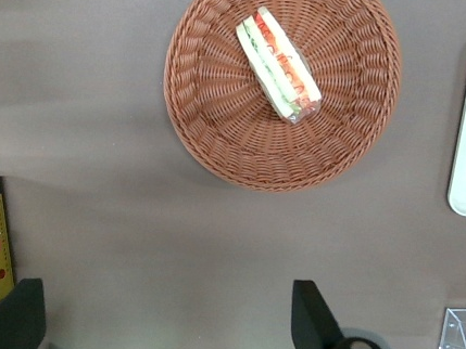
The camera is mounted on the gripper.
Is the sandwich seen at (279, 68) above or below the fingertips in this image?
Above
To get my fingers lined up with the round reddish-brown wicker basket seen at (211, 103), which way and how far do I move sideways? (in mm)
Right by 26 millimetres
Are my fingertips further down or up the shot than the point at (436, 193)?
Down
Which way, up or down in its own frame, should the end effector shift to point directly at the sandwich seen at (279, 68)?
Up
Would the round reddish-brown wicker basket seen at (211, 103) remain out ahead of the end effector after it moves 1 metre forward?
No
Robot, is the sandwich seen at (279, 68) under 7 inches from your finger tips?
No
